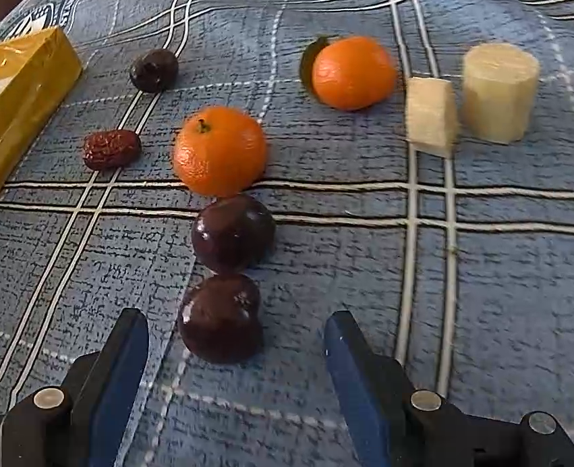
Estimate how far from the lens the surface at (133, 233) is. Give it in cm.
17.0 cm.

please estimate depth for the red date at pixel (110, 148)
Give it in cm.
18.5 cm.

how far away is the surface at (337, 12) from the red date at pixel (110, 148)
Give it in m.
0.157 m.

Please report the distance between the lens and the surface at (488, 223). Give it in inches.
5.5 in.

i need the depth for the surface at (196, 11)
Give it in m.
0.249 m.

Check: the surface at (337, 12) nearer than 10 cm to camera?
No.

